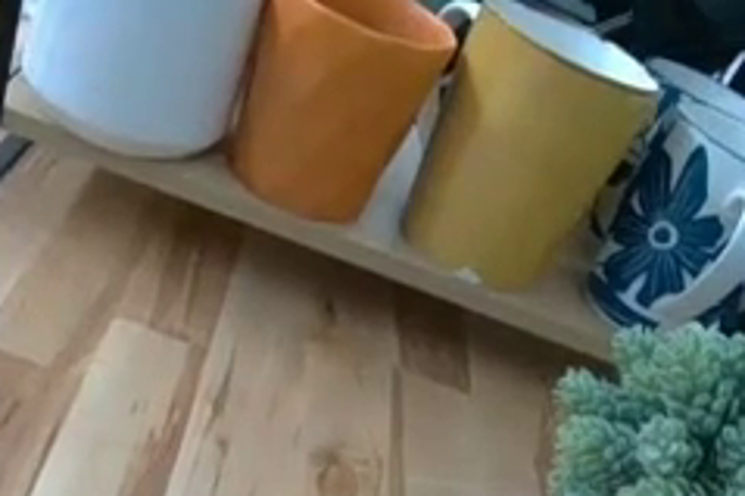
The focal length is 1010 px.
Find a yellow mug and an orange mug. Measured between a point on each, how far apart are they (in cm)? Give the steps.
Yellow mug: pixel (550, 107), depth ≈ 44.7 cm
Orange mug: pixel (353, 48), depth ≈ 43.1 cm
Difference across the image ≈ 8.9 cm
Depth difference = 44.7 - 43.1 = 1.6 cm
Distance = √(difference across the image² + depth difference²) = √(8.9² + 1.6²) = 9.0 cm
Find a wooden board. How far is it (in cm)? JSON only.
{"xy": [550, 310], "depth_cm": 52.2}
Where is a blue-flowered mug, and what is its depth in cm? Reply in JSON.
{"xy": [721, 194], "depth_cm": 47.3}
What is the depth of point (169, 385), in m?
0.426
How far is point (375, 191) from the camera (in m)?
0.532
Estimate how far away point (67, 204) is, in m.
0.504
